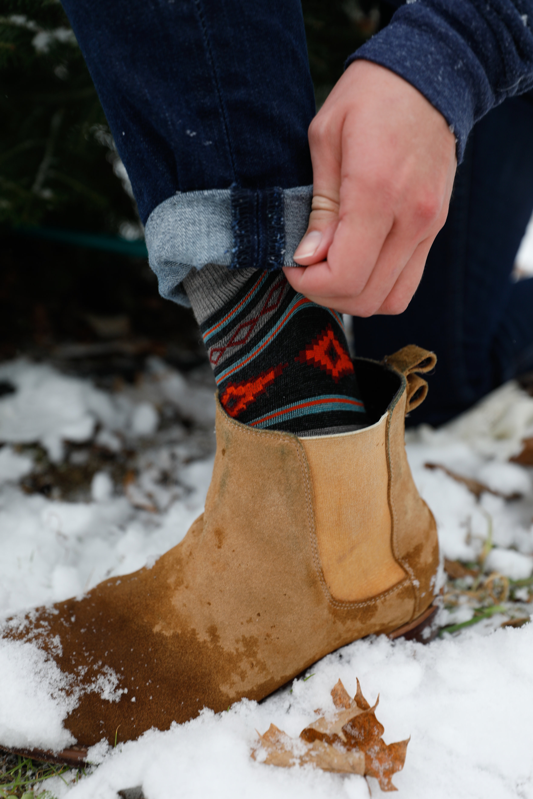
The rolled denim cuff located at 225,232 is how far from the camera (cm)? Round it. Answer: 36 centimeters.
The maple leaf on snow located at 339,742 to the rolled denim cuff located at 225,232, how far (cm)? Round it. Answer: 30 centimeters.
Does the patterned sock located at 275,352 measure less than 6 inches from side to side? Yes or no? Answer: Yes.
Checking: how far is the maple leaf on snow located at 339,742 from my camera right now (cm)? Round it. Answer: 36 centimeters.
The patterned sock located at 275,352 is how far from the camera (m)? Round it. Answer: 0.41 meters.
